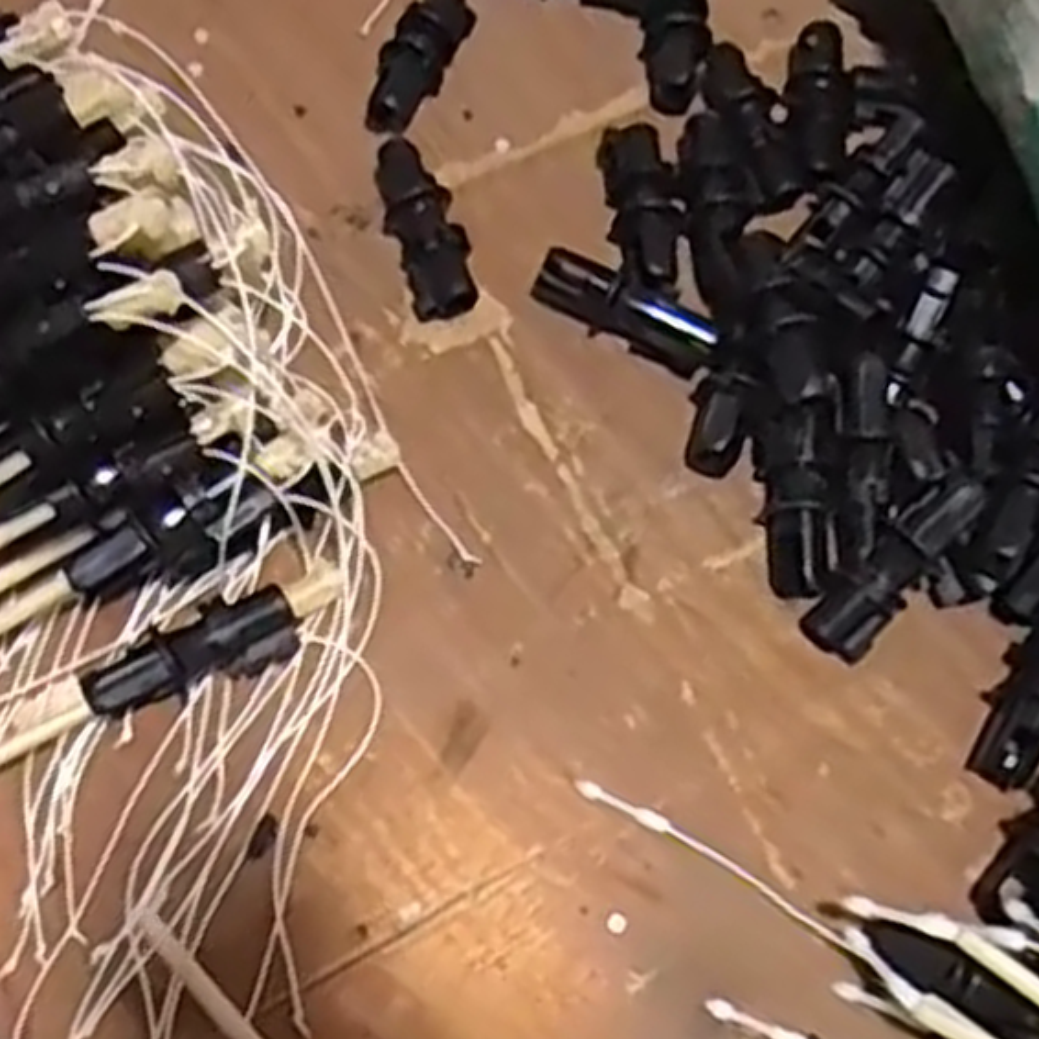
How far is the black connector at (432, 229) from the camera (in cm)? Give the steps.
Edge pixels: (389, 136), (455, 317)
Actual size: about 6.9 cm
Size in pixels = sqrt((455 - 389)^2 + (317 - 136)^2) = 193 px
Focal length: about 1400 px
Depth = focal length * actual size / size in pixels = 1400 * 6.9 / 193 = 50.1 cm
